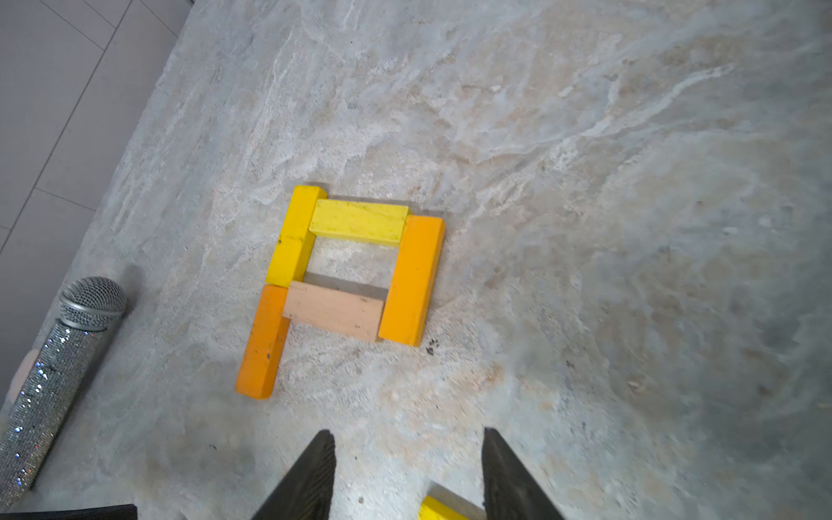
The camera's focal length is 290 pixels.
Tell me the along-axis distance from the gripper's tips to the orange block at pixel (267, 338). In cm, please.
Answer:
14.0 centimetres
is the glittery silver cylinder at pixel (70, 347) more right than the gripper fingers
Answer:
Nope
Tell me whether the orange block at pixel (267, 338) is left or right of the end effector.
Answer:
Left
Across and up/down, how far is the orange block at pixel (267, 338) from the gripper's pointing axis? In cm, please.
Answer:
Left: 11.9 centimetres; down: 7.1 centimetres
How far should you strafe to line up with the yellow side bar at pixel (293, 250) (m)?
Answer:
Left: 0.102 metres
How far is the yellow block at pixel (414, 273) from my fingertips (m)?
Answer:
0.135 metres
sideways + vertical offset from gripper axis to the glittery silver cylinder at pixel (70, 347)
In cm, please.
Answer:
Left: 35.7 centimetres; down: 11.5 centimetres
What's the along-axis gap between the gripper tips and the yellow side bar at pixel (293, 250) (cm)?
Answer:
18.4 centimetres
